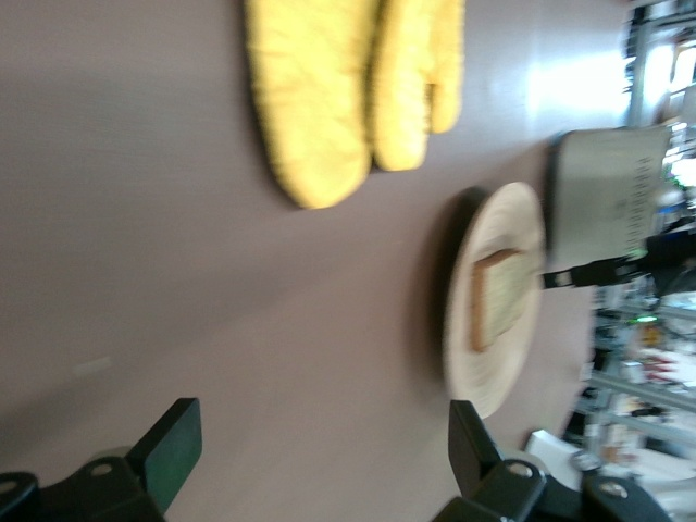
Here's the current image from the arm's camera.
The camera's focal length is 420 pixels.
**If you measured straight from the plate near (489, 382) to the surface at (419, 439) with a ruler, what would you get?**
around 6.1 in

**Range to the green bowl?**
I can't answer that: there isn't a green bowl in the photo.

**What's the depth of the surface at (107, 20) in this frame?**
around 7.3 in

